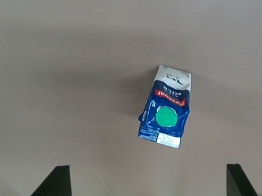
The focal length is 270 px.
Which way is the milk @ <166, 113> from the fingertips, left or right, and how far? About 0.5 inches to the right, I think.
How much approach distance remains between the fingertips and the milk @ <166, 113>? Around 9.9 inches forward.
